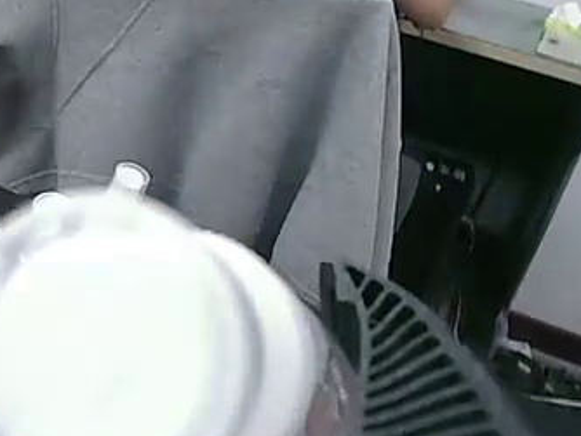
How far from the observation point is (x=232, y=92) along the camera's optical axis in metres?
0.703

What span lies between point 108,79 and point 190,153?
104mm

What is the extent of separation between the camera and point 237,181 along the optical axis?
735 millimetres

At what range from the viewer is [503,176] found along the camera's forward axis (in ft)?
6.024

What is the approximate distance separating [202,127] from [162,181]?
67 mm

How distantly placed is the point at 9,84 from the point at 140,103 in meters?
0.128

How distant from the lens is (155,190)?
74.8cm

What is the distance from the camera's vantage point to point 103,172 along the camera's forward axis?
738 millimetres

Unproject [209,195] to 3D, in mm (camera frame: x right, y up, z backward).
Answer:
(-76, 21, -747)

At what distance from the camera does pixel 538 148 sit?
179.9 cm

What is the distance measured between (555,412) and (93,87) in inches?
17.90

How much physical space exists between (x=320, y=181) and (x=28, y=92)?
0.286 m

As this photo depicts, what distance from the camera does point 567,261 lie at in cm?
189.8

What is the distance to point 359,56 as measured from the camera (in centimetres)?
68.1

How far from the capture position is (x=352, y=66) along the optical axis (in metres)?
0.686

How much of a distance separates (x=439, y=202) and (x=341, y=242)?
41.70 inches

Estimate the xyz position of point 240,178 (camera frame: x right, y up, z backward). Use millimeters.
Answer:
(-46, 37, -734)

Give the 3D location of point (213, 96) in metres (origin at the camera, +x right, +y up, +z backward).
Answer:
(-0.070, 0.110, -0.708)
